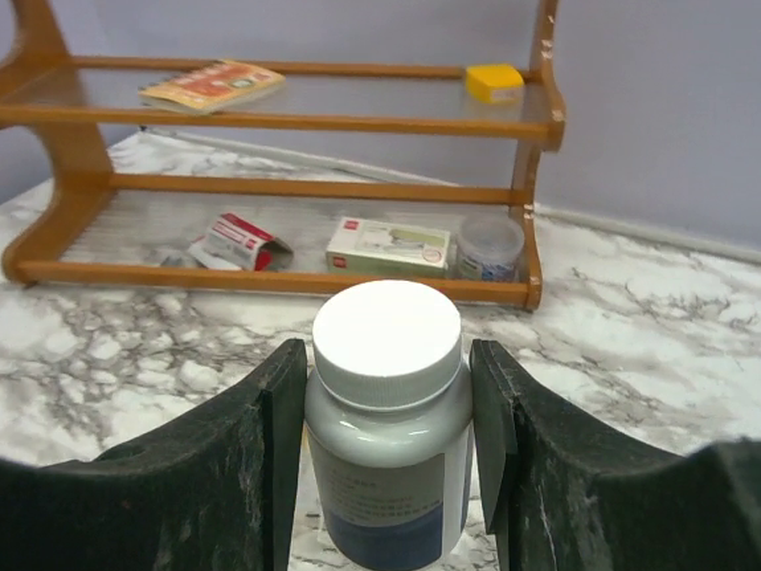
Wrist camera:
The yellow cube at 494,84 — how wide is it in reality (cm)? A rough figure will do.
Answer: About 5 centimeters.
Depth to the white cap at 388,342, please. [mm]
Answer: About 129 millimeters.
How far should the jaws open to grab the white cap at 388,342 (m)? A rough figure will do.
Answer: About 0.04 meters.
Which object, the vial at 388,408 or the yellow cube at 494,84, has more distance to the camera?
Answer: The yellow cube.
